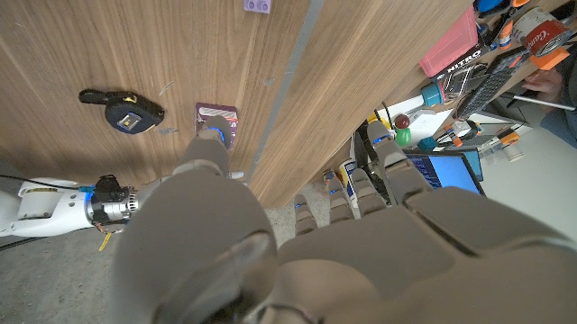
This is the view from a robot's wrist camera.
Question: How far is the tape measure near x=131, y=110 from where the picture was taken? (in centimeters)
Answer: The tape measure near x=131, y=110 sits about 31.1 centimeters away.

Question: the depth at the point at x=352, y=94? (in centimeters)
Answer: Somewhere near 44.9 centimeters.

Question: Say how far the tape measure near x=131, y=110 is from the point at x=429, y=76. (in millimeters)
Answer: roughly 713 millimeters

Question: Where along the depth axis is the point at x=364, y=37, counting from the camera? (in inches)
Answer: Roughly 13.4 inches.

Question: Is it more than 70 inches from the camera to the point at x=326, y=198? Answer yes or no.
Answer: No.

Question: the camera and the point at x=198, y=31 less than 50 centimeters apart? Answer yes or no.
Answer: Yes.

